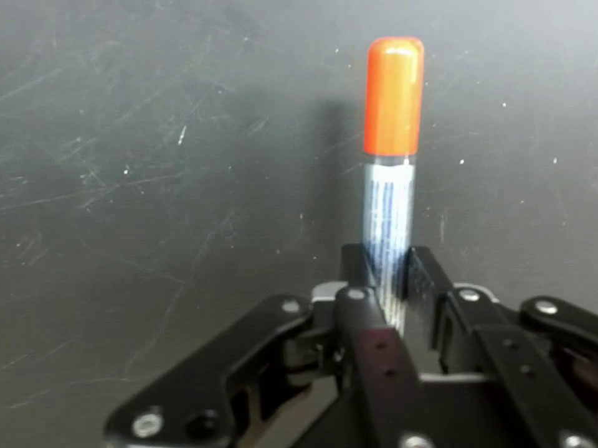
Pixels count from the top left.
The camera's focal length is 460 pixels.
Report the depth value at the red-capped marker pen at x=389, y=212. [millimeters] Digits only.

158

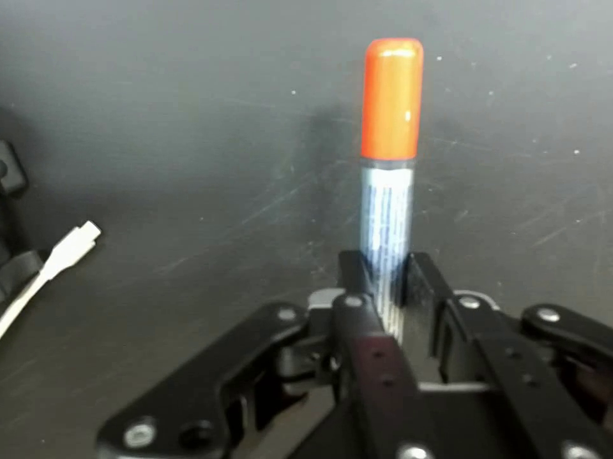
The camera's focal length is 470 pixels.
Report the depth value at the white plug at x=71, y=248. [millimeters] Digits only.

218

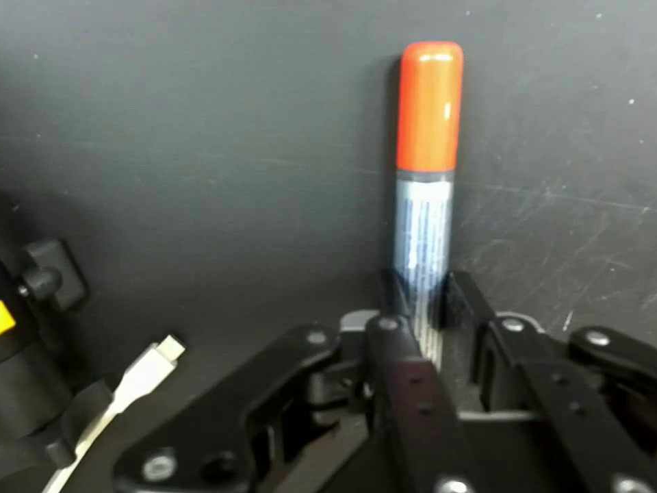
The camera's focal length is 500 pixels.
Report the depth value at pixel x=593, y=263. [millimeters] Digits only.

182

